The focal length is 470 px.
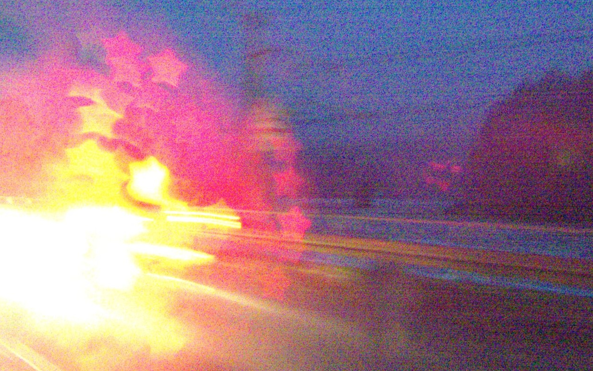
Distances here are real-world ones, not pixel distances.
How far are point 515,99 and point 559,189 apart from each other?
22417 mm

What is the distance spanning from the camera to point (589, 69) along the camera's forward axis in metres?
46.3

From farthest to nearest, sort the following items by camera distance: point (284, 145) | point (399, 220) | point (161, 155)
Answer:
1. point (161, 155)
2. point (284, 145)
3. point (399, 220)

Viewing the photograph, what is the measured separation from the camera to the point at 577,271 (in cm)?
2038

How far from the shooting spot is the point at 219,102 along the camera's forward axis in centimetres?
889

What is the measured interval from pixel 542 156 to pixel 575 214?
709cm

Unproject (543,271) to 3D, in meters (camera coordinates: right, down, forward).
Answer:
(11.06, 3.73, 20.72)

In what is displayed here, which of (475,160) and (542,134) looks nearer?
(542,134)

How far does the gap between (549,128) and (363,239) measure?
54512 mm

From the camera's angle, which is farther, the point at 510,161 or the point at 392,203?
the point at 510,161

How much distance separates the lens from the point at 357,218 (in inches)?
338

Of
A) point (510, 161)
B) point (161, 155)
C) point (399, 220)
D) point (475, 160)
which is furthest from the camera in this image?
point (475, 160)

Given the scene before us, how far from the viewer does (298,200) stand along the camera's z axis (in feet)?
29.5

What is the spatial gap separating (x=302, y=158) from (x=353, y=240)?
229 cm

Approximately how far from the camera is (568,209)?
5115 centimetres

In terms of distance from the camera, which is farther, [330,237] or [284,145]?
[284,145]

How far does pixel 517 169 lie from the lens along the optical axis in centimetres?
6226

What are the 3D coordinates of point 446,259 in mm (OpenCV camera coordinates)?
(7638, 3628, 23686)

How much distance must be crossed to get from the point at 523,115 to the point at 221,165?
6073 centimetres

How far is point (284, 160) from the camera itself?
29.9ft

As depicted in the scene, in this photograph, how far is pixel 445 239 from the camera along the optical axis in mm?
31436

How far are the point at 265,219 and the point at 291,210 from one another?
358 centimetres

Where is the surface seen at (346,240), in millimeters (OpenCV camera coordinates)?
(775, 808, 7162)
